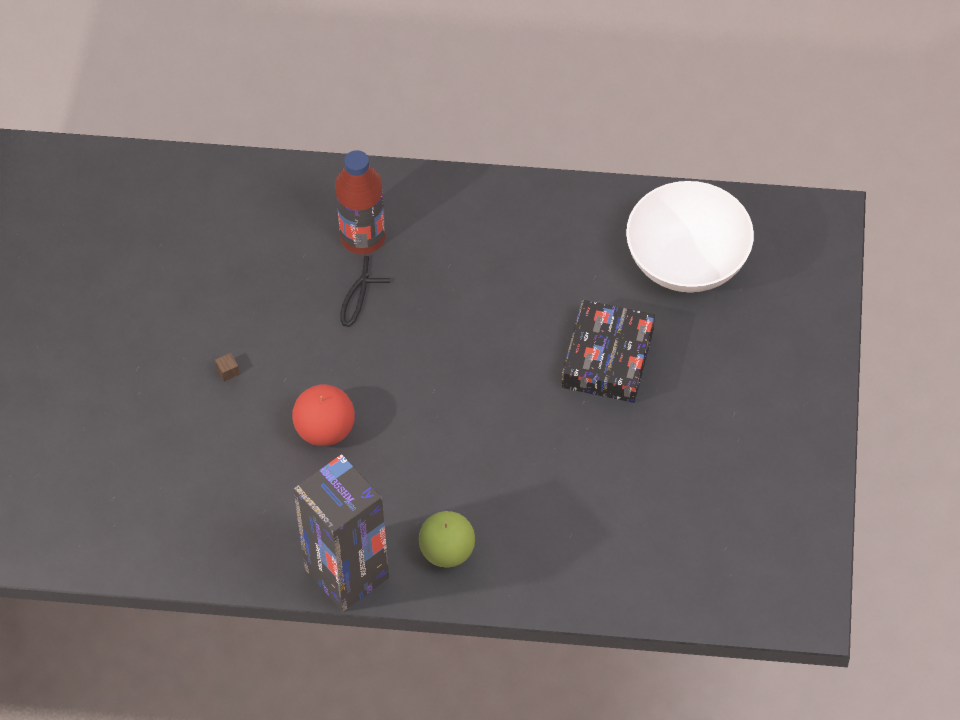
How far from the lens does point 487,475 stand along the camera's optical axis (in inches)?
138.42

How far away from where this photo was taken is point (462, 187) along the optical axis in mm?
3740

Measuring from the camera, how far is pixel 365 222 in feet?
11.899

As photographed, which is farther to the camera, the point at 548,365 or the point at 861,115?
the point at 861,115

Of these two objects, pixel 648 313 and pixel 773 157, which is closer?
pixel 648 313

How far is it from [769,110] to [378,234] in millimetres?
1279

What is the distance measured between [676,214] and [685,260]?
63mm

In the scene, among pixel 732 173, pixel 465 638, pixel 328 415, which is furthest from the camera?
pixel 732 173

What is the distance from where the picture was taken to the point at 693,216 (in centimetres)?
369.1

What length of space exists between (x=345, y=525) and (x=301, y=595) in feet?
0.685

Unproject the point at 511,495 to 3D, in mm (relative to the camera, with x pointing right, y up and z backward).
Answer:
(38, -166, -3501)

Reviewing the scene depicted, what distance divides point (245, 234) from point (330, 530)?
0.592 m

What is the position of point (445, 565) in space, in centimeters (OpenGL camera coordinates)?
(-4.1, -24.5, -342.1)

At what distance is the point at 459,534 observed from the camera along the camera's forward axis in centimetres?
340.8

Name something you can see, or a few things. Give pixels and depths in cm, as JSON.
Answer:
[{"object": "box", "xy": [608, 351], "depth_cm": 356.2}]

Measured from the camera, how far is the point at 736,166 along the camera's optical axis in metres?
4.703

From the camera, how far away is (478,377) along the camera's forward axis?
358.9 centimetres

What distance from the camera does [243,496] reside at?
3.505 m
